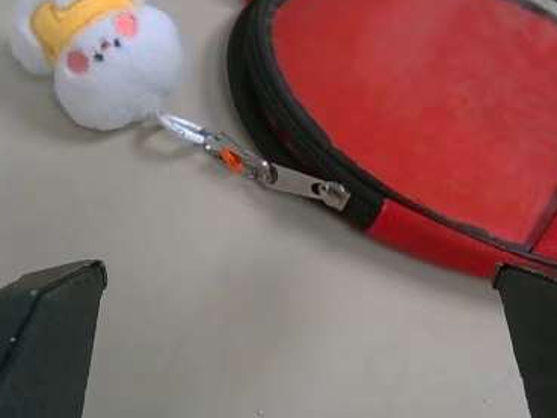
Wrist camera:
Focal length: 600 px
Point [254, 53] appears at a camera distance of 23 centimetres.
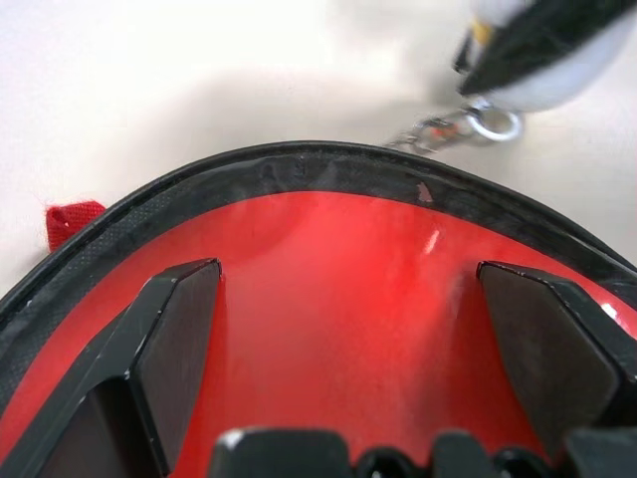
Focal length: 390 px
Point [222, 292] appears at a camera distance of 10 centimetres.
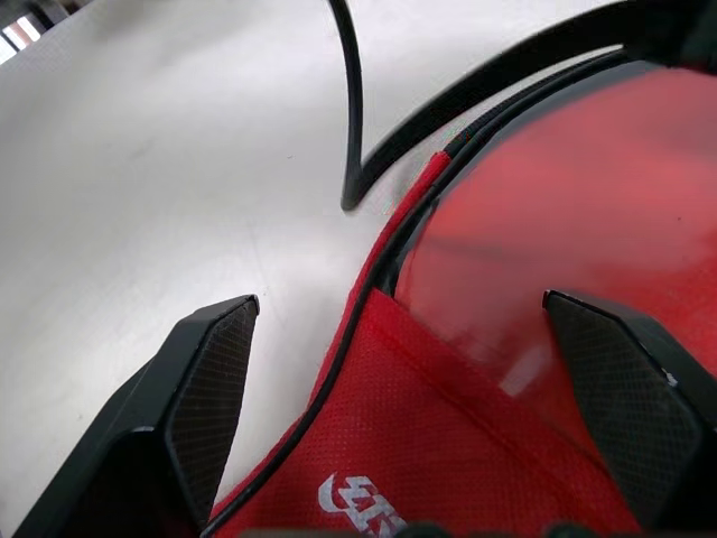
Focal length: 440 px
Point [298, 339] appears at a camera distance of 13 centimetres.
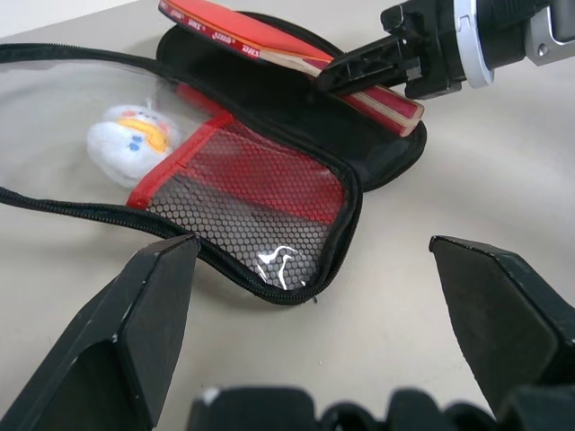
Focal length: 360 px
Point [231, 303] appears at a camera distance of 20 centimetres.
